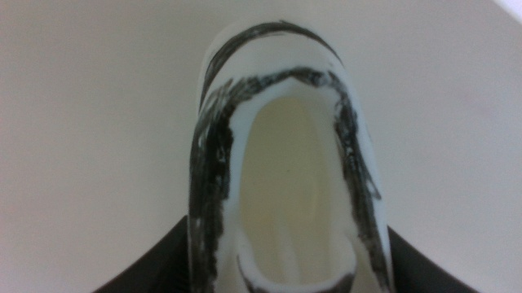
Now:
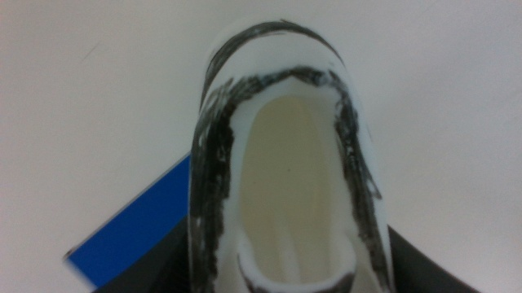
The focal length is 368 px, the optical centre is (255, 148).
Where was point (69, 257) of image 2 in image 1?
out of view
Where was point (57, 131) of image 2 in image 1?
out of view
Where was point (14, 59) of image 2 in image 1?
out of view
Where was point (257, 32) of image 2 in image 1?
moved
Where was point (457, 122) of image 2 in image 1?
out of view
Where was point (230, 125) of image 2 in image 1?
moved
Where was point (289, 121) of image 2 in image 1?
moved
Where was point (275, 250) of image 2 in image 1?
moved
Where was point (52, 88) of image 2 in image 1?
out of view
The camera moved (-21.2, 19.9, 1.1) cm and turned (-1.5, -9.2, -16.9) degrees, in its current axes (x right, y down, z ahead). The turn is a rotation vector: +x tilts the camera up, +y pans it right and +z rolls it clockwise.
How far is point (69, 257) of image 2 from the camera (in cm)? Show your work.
Same point in image 1: out of view, so can't triangulate
Depth ≈ 28.0 cm
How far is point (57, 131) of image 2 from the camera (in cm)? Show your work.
Same point in image 1: out of view, so can't triangulate
Depth ≈ 25.9 cm
